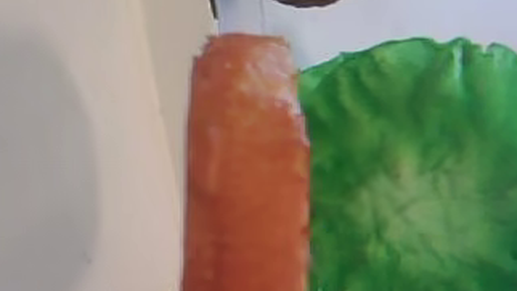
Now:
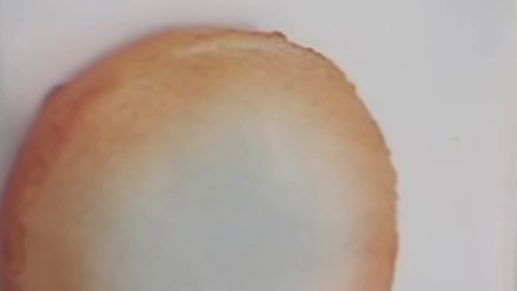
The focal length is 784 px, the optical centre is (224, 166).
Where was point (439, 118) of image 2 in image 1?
[64, 60]
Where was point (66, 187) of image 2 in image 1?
out of view
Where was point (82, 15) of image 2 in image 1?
out of view
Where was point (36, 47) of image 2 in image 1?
out of view
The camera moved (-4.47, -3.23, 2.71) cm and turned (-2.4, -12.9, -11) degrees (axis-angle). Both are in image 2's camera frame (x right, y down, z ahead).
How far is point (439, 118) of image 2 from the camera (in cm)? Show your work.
Same point in image 1: (64, 60)
Lens distortion: small
Corrected for the turn = (64, 60) rotated by (2.4, 12.9, 11) degrees = (267, 17)
Parallax in x = 267 - 439 = -172 px
Pixels from centre = 267 - 224 = 43 px
Depth = (focal length * move right - pixels from centre * move ahead) / parallax = (784 * (-4.47) - 43 * 2.71) / (-172) = (-3504.48 - 116.53) / (-172) = -3621.01 / (-172) = 21.1 cm
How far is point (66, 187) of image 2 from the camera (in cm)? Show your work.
Same point in image 1: out of view, so can't triangulate
Estimated depth: about 14.6 cm
